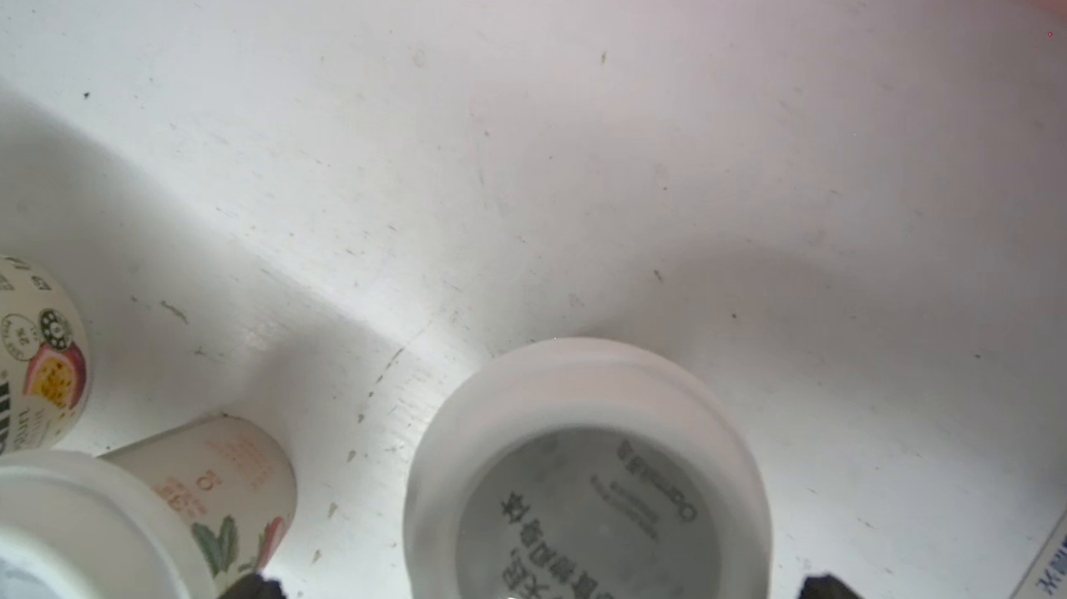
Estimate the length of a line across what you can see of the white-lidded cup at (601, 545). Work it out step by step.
True span ≈ 6.9 cm
Edges: (405, 545), (771, 545)
Span in the image = 771 - 405 = 366 px
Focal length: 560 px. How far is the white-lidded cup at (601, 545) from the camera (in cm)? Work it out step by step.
Depth = focal length × true span / span in the image = 560 × 6.9 / 366 = 10.6 cm
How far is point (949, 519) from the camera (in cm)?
17.4
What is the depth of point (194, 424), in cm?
17.0
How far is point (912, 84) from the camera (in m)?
0.160
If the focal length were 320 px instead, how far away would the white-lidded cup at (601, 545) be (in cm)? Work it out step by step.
Depth = focal length × true span / span in the image = 320 × 6.9 / 366 = 6.0 cm
